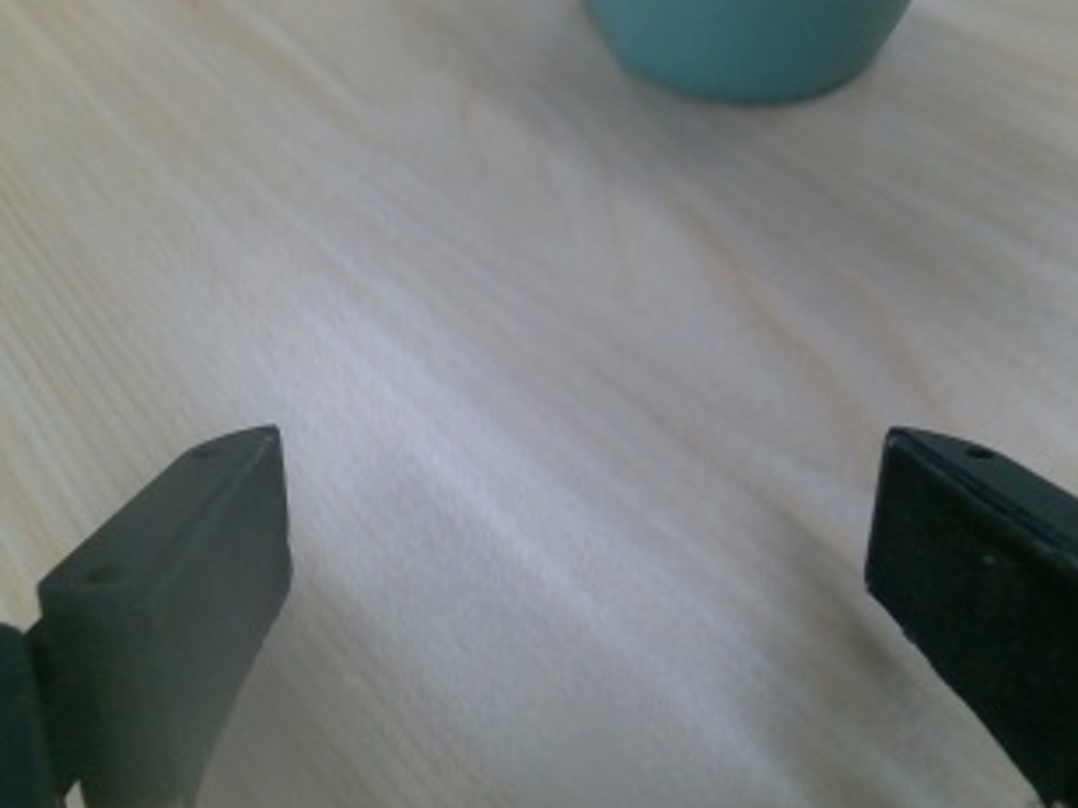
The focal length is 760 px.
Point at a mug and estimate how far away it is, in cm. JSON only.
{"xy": [740, 50], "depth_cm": 14.9}
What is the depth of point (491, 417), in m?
0.126
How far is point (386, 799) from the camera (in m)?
0.098
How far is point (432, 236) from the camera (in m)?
0.145
